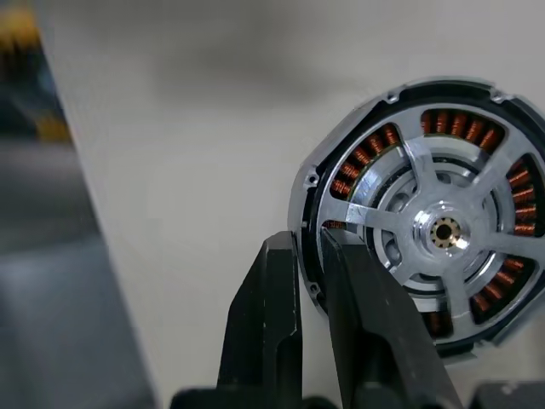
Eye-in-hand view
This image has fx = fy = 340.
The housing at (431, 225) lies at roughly 9 cm from the camera.
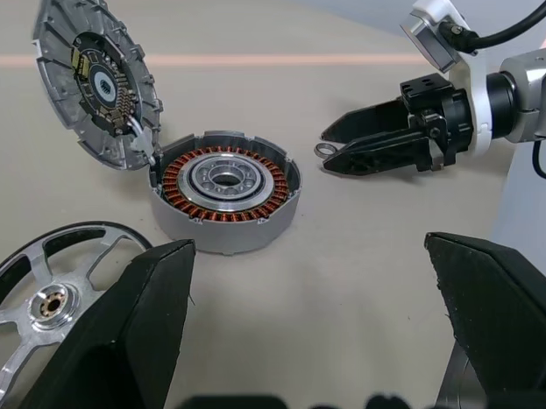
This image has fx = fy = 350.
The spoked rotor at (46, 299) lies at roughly 13 cm from the camera.
